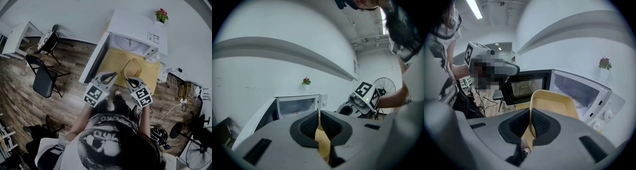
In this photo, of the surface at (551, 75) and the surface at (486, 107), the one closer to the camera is the surface at (551, 75).
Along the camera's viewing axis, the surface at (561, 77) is 17.7 inches out.
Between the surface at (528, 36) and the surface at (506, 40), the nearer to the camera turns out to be the surface at (528, 36).
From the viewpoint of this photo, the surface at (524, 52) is 70.1 inches away.
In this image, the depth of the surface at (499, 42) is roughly 82.9 inches.
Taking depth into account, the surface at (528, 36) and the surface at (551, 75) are 44.5 inches apart.
